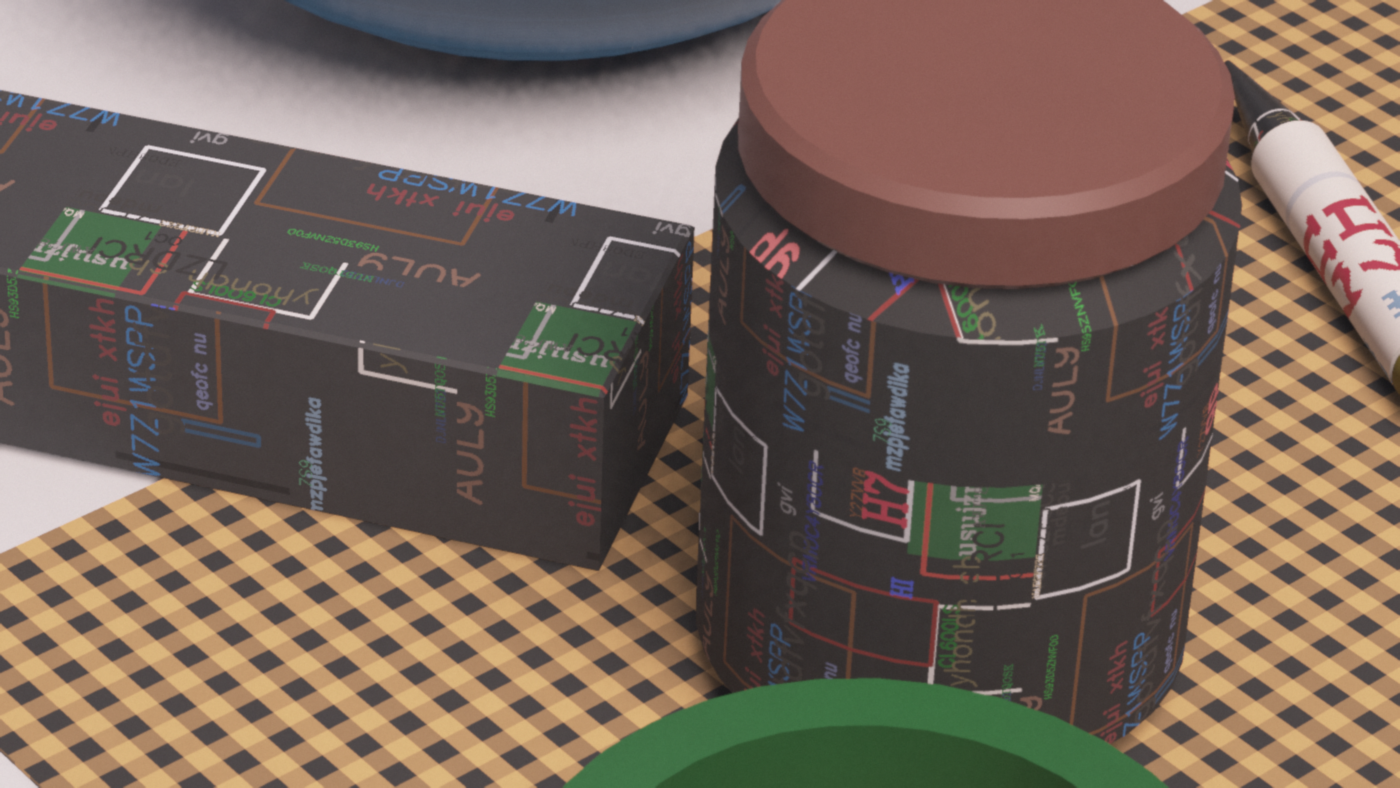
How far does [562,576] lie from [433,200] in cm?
6.7

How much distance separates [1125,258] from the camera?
60.8 cm

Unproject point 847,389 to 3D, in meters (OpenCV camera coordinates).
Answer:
(0.021, -0.001, 0.617)

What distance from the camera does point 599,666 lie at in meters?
0.68

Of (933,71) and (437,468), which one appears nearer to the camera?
(933,71)

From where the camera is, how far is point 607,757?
591mm

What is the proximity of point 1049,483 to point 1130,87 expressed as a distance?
5.7cm

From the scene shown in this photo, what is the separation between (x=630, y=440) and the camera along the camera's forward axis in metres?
0.70

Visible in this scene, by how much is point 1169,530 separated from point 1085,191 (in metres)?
0.07

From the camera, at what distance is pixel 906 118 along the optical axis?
24.13 inches

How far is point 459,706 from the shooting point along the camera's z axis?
2.204ft

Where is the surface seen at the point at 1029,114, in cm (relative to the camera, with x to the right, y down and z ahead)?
(4.6, -3.9, 61.5)

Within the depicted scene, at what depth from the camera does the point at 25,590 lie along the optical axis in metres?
0.69

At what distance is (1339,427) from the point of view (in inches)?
29.00

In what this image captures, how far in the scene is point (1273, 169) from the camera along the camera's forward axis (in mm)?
780

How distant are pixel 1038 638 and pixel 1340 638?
0.07 meters

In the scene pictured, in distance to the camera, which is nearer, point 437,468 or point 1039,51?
point 1039,51

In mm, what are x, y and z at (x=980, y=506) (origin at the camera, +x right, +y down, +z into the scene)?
(39, 16, 623)

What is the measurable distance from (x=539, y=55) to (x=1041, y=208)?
212mm

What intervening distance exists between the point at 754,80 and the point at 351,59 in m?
0.21
